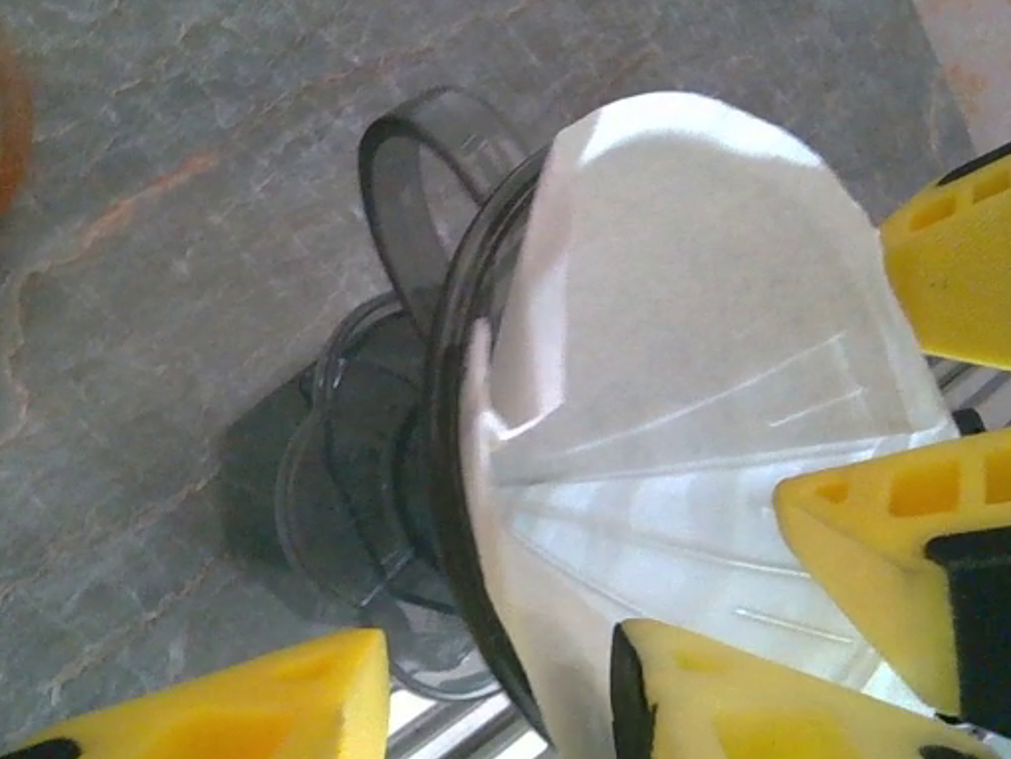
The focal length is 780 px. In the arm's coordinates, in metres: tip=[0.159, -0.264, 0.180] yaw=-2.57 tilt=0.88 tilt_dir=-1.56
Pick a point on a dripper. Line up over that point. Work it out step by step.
Dripper: pixel (698, 353)
Going straight down, the gripper lands at: (499, 663)
Gap right in the picture ≈ 0.064 m
Gap up in the picture ≈ 0.055 m
Picture right, in the arm's axes = (cos(yaw), sin(yaw)) = (cos(-2.57), sin(-2.57)) = (-0.841, -0.541)
Picture up, in the arm's axes = (-sin(yaw), cos(yaw)) = (0.541, -0.841)
Move = gap right × picture right + gap up × picture up = 0.064 × (-0.841, -0.541) + 0.055 × (0.541, -0.841) = (-0.024, -0.081) m
Target = tip + move = (0.159, -0.264) + (-0.024, -0.081) = (0.135, -0.345) m
Distance to move = √((-0.024)² + (-0.081)²) = 0.084 m
Lined up already (within 0.02 m)? 0.084 ≥ 0.02, so no
